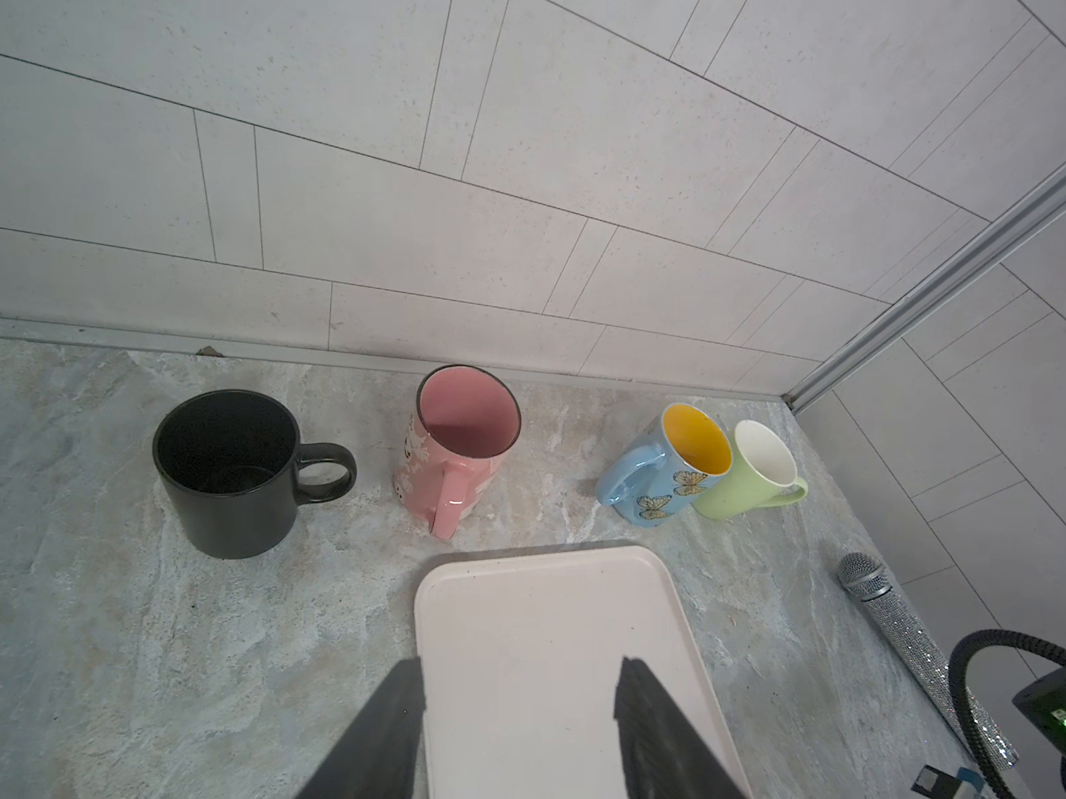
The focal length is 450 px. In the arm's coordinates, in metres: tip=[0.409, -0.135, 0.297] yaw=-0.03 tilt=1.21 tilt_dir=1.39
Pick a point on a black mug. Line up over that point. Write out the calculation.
Black mug: at (228, 447)
Going straight down, the gripper lands at: (364, 779)
Error right in the image ≈ -0.148 m
Error up in the image ≈ 0.183 m
Image right, in the arm's axes = (cos(yaw), sin(yaw)) = (cos(-0.03), sin(-0.03)) = (1.000, -0.030)
Image up, in the arm's axes = (-sin(yaw), cos(yaw)) = (0.030, 1.000)
Move = error right × image right + error up × image up = -0.148 × (1.000, -0.030) + 0.183 × (0.030, 1.000) = (-0.143, 0.187) m
New position = tip + move = (0.409, -0.135) + (-0.143, 0.187) = (0.266, 0.052) m
Length of the move = √((-0.143)² + 0.187²) = 0.235 m
Lined up to begin with (within 0.02 m)? 0.235 ≥ 0.02, so no
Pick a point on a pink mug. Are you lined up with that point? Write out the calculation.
Pink mug: at (464, 428)
Going straight down, the gripper lands at: (364, 779)
Error right in the image ≈ 0.027 m
Error up in the image ≈ 0.237 m
Image right, in the arm's axes = (cos(yaw), sin(yaw)) = (cos(-0.03), sin(-0.03)) = (1.000, -0.030)
Image up, in the arm's axes = (-sin(yaw), cos(yaw)) = (0.030, 1.000)
Move = error right × image right + error up × image up = 0.027 × (1.000, -0.030) + 0.237 × (0.030, 1.000) = (0.034, 0.236) m
New position = tip + move = (0.409, -0.135) + (0.034, 0.236) = (0.443, 0.101) m
Length of the move = √(0.034² + 0.236²) = 0.238 m
Lined up (within 0.02 m)? 0.238 ≥ 0.02, so no
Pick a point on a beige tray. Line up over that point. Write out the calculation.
Beige tray: at (530, 628)
Going straight down, the gripper lands at: (364, 779)
Error right in the image ≈ 0.116 m
Error up in the image ≈ 0.101 m
Image right, in the arm's axes = (cos(yaw), sin(yaw)) = (cos(-0.03), sin(-0.03)) = (1.000, -0.030)
Image up, in the arm's axes = (-sin(yaw), cos(yaw)) = (0.030, 1.000)
Move = error right × image right + error up × image up = 0.116 × (1.000, -0.030) + 0.101 × (0.030, 1.000) = (0.119, 0.098) m
New position = tip + move = (0.409, -0.135) + (0.119, 0.098) = (0.528, -0.037) m
Length of the move = √(0.119² + 0.098²) = 0.154 m
Lined up to begin with (within 0.02 m)? 0.154 ≥ 0.02, so no
